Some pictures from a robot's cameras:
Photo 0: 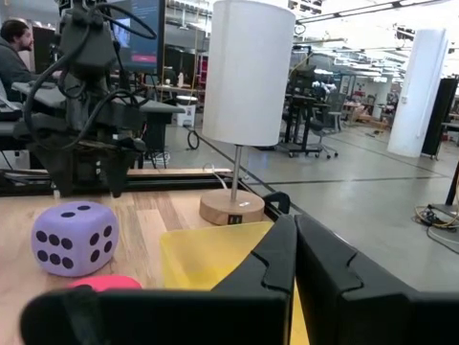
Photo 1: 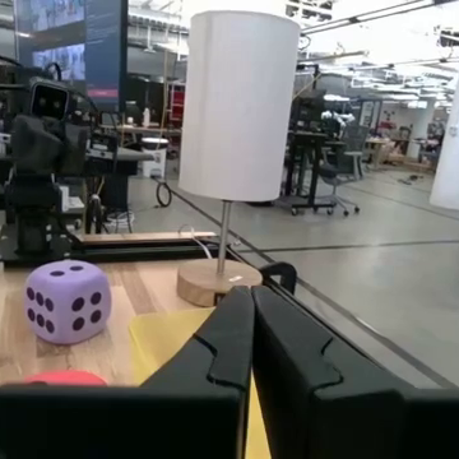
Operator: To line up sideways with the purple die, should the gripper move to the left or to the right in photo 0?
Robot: left
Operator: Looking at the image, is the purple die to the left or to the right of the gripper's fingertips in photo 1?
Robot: left
